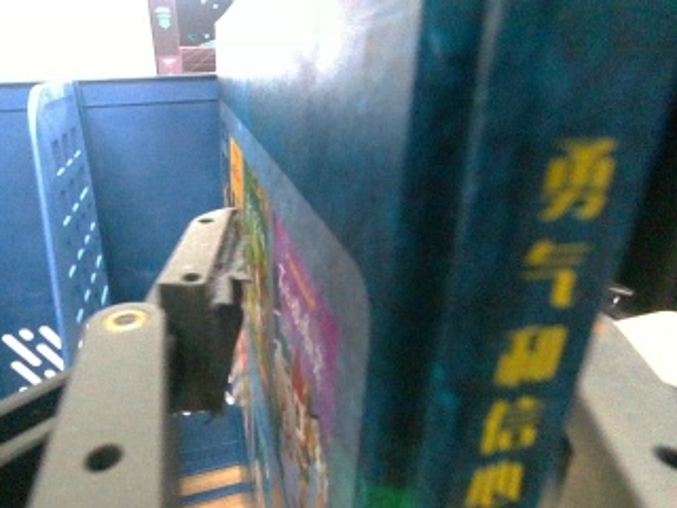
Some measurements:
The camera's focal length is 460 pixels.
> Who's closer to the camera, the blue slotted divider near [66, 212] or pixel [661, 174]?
The blue slotted divider near [66, 212]
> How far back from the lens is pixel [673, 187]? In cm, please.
About 128.9 cm
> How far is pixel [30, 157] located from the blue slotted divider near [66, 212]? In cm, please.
About 7.0 cm
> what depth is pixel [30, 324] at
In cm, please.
About 24.7 cm
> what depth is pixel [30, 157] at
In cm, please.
About 22.0 cm
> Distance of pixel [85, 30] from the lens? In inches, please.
About 50.6 in
